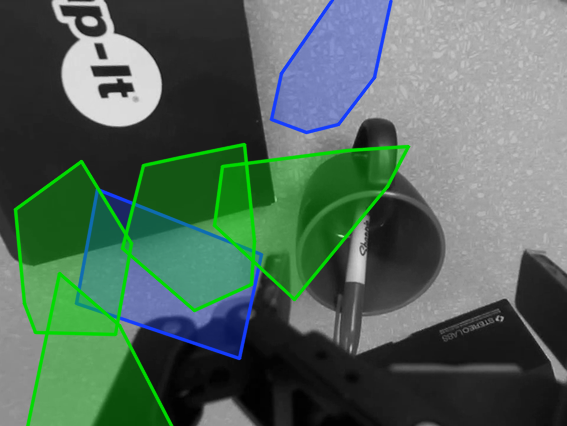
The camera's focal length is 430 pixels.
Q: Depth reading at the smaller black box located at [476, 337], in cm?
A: around 35.5 cm
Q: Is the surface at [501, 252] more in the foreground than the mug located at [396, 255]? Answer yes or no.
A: no
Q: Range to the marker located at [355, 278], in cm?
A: around 26.4 cm
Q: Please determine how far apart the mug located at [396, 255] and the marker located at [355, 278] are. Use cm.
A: around 4.4 cm
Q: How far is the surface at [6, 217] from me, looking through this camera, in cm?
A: around 26.2 cm
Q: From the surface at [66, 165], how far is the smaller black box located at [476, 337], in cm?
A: around 33.0 cm
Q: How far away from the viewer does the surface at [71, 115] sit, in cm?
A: around 24.9 cm
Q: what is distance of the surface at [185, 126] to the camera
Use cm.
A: around 26.7 cm
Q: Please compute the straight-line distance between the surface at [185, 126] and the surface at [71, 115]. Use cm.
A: around 6.0 cm
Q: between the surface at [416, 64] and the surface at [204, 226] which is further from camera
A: the surface at [204, 226]
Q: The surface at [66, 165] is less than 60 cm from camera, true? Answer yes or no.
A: yes
